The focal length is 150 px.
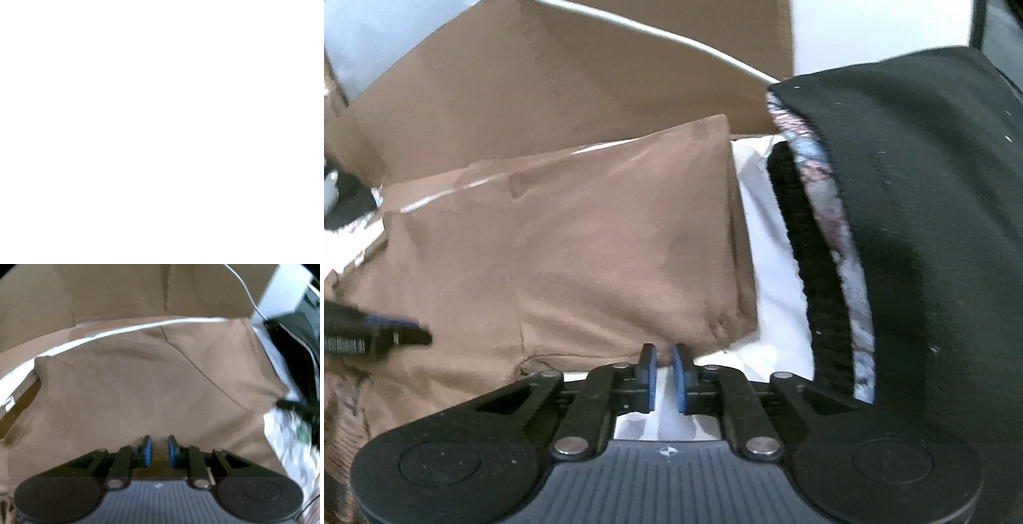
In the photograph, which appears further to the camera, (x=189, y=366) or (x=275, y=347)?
(x=275, y=347)

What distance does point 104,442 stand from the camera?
0.150 m

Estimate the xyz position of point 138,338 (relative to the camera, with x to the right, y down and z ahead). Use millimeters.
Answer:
(-32, -103, 221)

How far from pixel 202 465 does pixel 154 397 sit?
0.117 meters

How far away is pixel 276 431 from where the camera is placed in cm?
17.5

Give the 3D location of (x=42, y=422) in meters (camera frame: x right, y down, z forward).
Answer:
(-0.153, 0.026, 0.149)

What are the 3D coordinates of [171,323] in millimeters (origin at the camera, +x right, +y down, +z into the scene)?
(23, -140, 235)

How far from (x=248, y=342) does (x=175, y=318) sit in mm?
164

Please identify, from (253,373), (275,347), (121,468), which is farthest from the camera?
(275,347)

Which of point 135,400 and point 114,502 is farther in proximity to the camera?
point 135,400

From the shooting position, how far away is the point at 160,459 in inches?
5.78

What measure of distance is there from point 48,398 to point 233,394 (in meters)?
0.257

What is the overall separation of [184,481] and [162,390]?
0.133 meters

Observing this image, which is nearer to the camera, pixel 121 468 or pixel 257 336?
pixel 121 468

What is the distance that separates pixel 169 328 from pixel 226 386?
13.6cm

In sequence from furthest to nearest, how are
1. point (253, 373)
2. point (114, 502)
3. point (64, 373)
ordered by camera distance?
point (253, 373) → point (64, 373) → point (114, 502)

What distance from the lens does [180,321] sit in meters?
0.261

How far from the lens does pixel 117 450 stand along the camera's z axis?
148 millimetres

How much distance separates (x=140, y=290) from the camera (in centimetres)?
23.2

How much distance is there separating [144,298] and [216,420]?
0.268 m

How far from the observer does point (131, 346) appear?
0.213 m

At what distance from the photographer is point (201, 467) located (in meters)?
0.071

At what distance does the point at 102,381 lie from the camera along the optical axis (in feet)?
0.600
